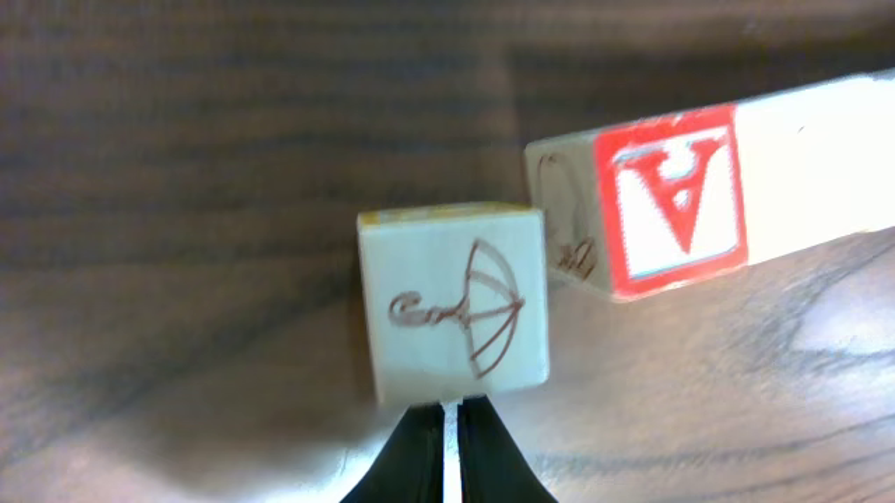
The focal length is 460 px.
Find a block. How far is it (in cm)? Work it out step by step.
Position in the image: (452, 257)
Opposite edges: (366, 310), (546, 294)
Span in pixels = √((546 − 366)² + (310 − 294)²) = 181 px
True span ≈ 3.0 cm
Distance from the camera = focal length × true span / span in pixels = 460 × 3.0 / 181 = 7.6 cm
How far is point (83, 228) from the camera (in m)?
0.086
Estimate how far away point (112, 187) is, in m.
0.086
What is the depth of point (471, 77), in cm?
9.9
